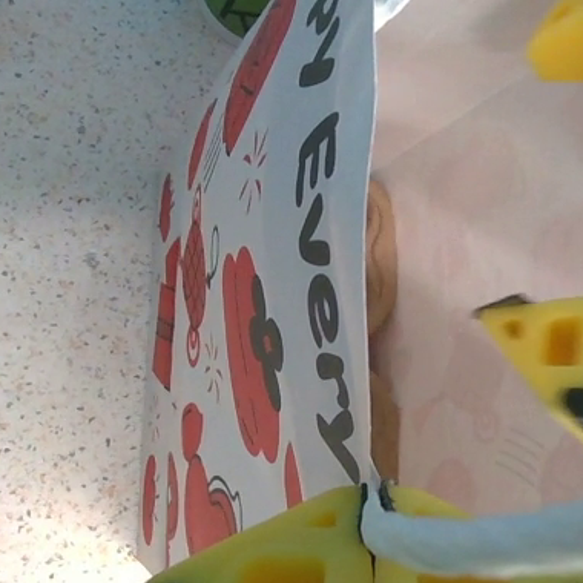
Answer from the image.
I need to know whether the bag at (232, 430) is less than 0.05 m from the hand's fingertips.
No
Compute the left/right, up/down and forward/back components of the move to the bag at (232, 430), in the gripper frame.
Left by 0.040 m / down by 0.035 m / forward by 0.065 m
